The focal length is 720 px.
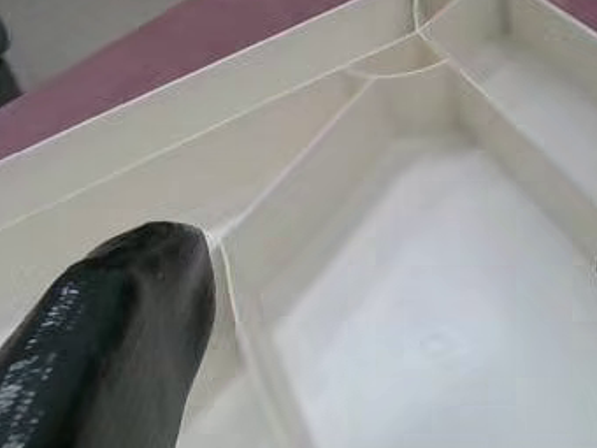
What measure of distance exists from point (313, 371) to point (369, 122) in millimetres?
106

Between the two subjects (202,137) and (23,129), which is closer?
(202,137)

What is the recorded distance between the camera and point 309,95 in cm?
29.7

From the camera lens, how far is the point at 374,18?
1.060ft

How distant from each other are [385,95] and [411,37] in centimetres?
3.3

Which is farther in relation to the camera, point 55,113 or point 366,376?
point 55,113

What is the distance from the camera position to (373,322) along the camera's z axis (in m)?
0.245

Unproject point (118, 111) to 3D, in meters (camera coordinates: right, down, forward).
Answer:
(-0.074, -0.047, 0.301)

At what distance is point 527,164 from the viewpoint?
0.840ft

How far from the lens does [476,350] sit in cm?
22.3

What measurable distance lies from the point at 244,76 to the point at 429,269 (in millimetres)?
119

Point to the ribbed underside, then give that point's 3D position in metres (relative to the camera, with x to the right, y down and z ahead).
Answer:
(434, 359), at (0.043, 0.043, 0.226)

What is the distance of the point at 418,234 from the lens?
0.870 feet

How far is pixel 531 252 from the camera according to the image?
0.242 m

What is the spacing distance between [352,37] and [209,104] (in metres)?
0.072

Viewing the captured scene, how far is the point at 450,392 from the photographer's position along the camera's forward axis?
215 millimetres

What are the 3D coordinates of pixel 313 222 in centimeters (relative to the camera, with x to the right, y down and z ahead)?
(0.6, -0.1, 27.5)
